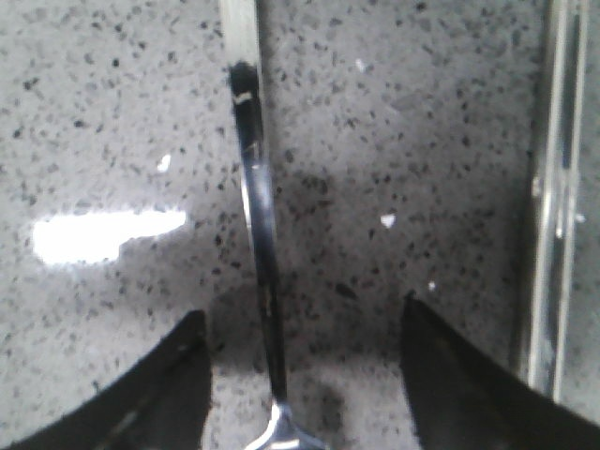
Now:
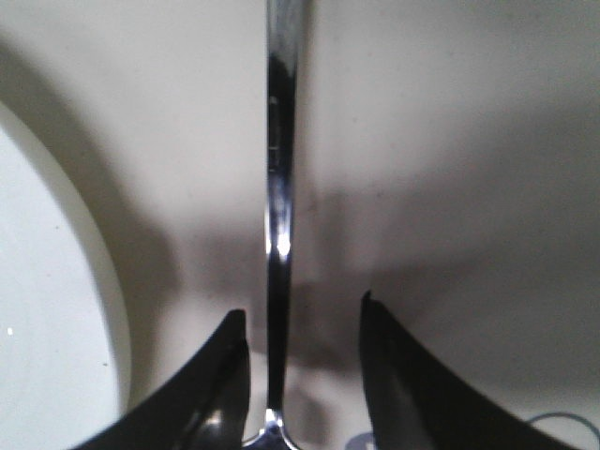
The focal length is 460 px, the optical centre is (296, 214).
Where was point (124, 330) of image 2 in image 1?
out of view
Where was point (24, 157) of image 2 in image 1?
out of view
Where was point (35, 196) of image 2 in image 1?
out of view
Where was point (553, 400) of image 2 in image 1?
out of view
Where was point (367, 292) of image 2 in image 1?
moved
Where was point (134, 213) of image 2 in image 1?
out of view
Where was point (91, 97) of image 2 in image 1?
out of view
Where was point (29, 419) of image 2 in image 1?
out of view
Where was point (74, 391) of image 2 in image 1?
out of view
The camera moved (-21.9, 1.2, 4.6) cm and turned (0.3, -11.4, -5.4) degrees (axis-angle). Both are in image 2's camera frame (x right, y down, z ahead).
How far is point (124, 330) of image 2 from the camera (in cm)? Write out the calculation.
In image 1: out of view, so can't triangulate
Depth by eye ≈ 13.7 cm
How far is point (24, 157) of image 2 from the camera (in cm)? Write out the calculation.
In image 1: out of view, so can't triangulate
Depth by eye ≈ 12.1 cm
